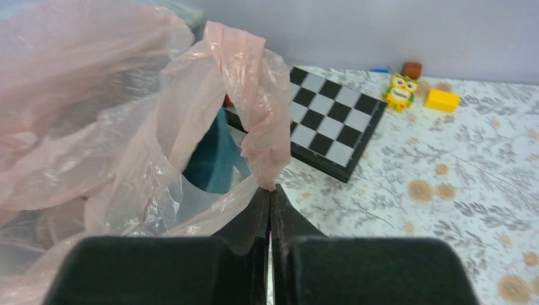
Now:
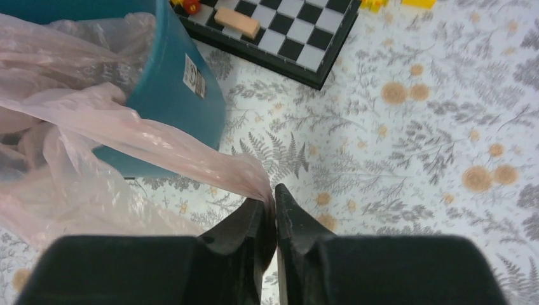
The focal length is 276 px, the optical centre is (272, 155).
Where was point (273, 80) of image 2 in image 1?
[302, 170]
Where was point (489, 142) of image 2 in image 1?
[523, 249]
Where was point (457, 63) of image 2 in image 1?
[482, 166]
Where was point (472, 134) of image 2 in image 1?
[504, 239]
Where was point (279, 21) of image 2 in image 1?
[309, 118]
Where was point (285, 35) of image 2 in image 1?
[315, 131]
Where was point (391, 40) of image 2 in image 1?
[416, 139]
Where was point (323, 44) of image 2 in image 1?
[351, 142]
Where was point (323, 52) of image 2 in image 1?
[351, 149]
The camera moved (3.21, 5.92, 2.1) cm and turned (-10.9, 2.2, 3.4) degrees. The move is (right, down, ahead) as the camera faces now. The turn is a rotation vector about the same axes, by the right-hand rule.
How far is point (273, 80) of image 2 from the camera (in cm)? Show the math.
Same point in image 1: (302, 170)
Lens distortion: small
Without the rotation = (302, 170) rotated by (10.9, -2.2, -3.4) degrees = (291, 116)
Parallax in y = 116 − 80 = 36 px
Pixels from centre = 116 − 155 = -39 px
Depth = (focal length × move down − pixels from centre × move ahead) / parallax = (276 × 5.92 − (-39) × 2.1) / 36 = (1633.92 − (-81.9)) / 36 = 1715.82 / 36 = 47.7 cm
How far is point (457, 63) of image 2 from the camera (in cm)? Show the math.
Same point in image 1: (482, 166)
Lens distortion: small
Without the rotation = (482, 166) rotated by (10.9, -2.2, -3.4) degrees = (467, 102)
Parallax in y = 102 − 63 = 39 px
Pixels from centre = 102 − 155 = -53 px
Depth = (focal length × move down − pixels from centre × move ahead) / parallax = (276 × 5.92 − (-53) × 2.1) / 39 = (1633.92 − (-111.3)) / 39 = 1745.22 / 39 = 44.7 cm
